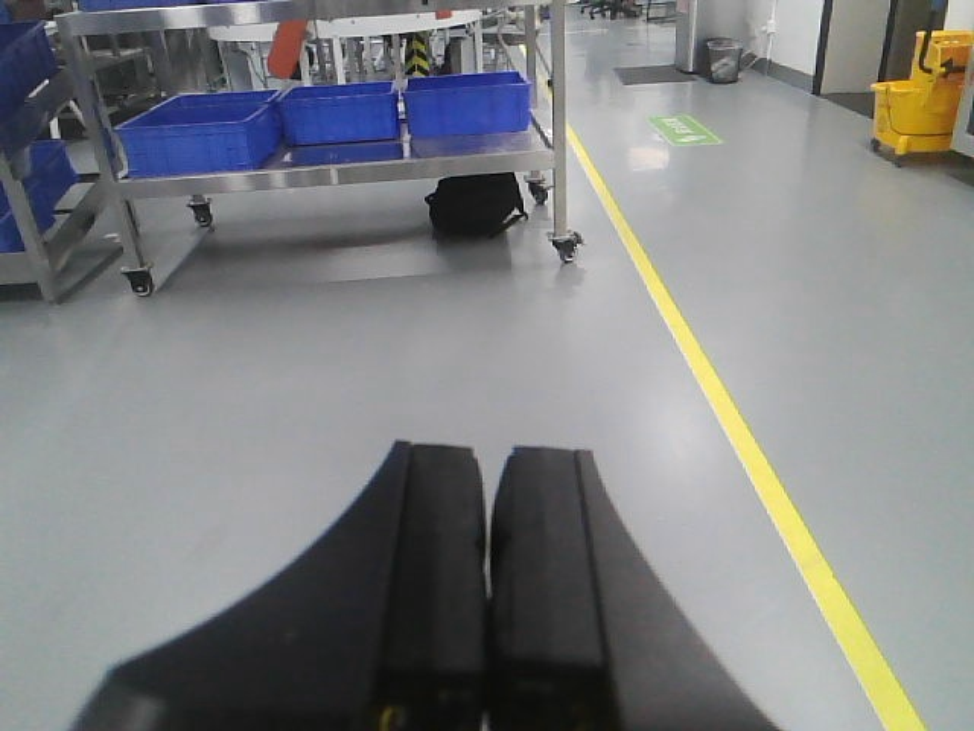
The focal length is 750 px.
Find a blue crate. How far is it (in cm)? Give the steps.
Pixel: (461, 102)
Edge pixels: (407, 108), (529, 100)
Apparent span = sqrt((529 - 407)^2 + (108 - 100)^2) = 122 px
Actual span ≈ 42.5 cm
Depth = focal length * actual span / apparent span = 750 * 42.5 / 122 = 261.3 cm
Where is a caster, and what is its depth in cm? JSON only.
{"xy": [140, 277], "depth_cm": 239.8}
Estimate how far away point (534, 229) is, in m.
2.837
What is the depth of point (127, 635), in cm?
122.0
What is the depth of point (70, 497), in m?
1.540
